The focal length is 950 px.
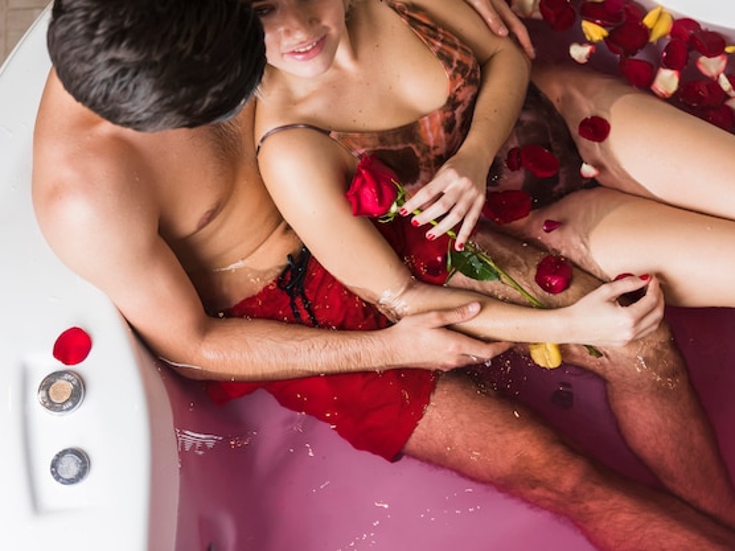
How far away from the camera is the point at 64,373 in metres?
1.34

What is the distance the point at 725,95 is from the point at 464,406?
78cm

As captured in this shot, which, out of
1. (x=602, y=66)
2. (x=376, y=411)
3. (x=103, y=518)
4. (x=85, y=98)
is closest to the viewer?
(x=85, y=98)

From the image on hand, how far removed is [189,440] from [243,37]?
725mm

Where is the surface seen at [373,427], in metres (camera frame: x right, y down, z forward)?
(0.01, 0.24, 1.51)

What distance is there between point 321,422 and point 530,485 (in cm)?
36

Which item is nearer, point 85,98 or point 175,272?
point 85,98

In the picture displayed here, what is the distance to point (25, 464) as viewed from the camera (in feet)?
4.23

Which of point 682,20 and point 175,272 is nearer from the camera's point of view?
point 175,272

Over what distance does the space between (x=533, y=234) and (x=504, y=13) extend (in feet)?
1.30

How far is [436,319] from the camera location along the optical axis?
4.76 ft

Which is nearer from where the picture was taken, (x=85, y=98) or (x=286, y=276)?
(x=85, y=98)

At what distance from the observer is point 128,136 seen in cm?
123

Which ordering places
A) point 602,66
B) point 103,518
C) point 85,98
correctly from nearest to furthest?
point 85,98 < point 103,518 < point 602,66

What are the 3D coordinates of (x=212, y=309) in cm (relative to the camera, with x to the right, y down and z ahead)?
(-25, 6, 154)

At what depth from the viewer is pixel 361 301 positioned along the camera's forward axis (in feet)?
5.11

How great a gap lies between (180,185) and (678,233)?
2.49 feet

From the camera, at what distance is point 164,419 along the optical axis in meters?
1.42

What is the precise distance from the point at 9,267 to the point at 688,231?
3.36 feet

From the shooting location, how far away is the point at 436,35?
150 centimetres

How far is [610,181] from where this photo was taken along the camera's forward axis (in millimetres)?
1625

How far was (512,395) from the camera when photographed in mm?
1599

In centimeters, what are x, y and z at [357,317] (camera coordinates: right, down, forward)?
(-2, 7, 156)
